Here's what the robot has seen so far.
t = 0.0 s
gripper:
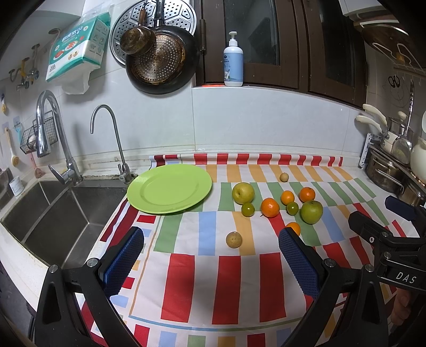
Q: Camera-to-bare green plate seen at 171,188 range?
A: 42.1 cm or so.
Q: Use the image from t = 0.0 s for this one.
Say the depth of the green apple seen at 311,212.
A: Approximately 28.1 cm.
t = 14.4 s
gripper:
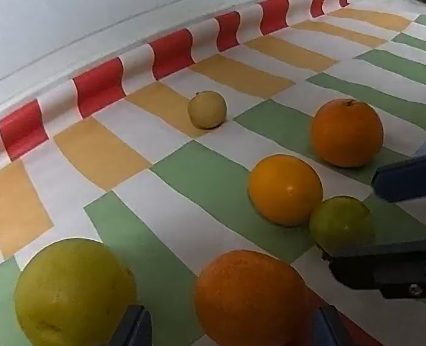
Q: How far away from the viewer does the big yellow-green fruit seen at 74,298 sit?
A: I'd say 12.1 cm.
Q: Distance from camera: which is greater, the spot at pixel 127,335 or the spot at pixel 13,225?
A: The spot at pixel 13,225, it's more distant.
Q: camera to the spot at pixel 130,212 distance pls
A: Close to 21.1 cm.
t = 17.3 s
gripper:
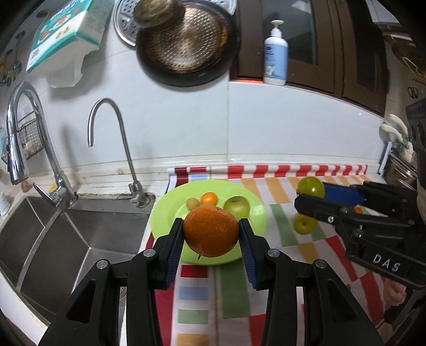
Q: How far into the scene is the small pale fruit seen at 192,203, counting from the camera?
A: Maybe 32.6 cm.
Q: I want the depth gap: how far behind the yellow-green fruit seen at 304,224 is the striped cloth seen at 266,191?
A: I'd say 13.3 cm.
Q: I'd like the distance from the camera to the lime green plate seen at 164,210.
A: I'd estimate 32.2 cm.
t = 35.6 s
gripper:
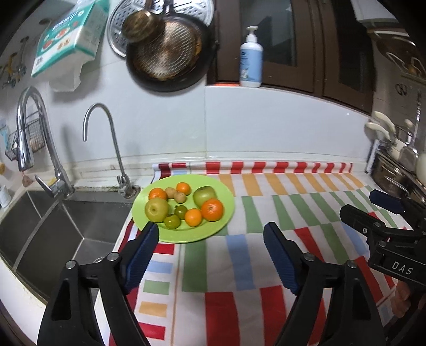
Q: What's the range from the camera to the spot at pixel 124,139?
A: The camera is 43.7 cm from the spot at pixel 124,139.
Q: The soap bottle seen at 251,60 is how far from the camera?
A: 33.9 cm.
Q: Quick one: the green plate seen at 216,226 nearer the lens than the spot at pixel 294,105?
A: Yes.
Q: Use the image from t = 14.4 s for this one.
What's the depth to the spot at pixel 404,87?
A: 27.7 cm from the camera.
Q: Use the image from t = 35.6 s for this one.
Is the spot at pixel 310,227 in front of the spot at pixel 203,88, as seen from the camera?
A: Yes.
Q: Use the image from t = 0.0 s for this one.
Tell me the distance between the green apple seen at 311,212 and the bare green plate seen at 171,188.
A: That's roughly 34.1 cm.
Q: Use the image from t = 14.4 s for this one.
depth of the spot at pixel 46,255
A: The spot at pixel 46,255 sits about 13.2 cm away.
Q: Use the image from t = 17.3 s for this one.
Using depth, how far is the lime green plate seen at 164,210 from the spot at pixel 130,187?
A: 9.2 cm
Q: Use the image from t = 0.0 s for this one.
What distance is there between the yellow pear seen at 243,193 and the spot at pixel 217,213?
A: approx 6.8 cm
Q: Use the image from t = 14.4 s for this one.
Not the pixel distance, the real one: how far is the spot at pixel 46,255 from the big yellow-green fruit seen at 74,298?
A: That's roughly 2.2 cm.
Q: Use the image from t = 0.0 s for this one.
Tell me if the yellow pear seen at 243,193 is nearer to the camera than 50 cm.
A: Yes.
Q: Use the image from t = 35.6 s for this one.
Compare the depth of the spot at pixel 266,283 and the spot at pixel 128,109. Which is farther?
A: Probably the spot at pixel 128,109.
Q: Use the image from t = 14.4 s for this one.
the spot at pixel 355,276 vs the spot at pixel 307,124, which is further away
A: That would be the spot at pixel 307,124.
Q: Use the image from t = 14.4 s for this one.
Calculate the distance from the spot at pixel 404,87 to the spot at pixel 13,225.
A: Around 31.0 cm, point to point.
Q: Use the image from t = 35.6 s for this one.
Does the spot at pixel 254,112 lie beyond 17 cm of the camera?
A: Yes.
